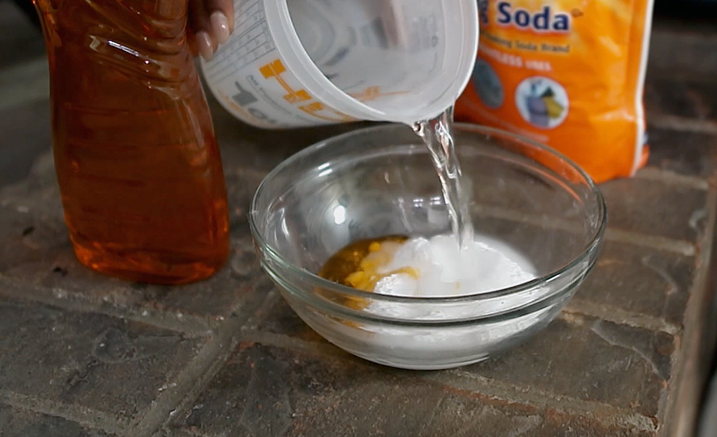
### Tell me how far it is between the glass bowl rim at pixel (426, 300) and the clear glass bowl at pixel (413, 208). Measure in millimetres. Return JSON.
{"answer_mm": 195}

### Need to know the nearer one: the clear glass bowl at pixel (413, 208) or the glass bowl rim at pixel (426, 300). Return JSON.
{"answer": "glass bowl rim"}

### closer one? the surface at (627, 47) / the surface at (10, 353)
Return JSON.
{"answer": "surface at (10, 353)"}

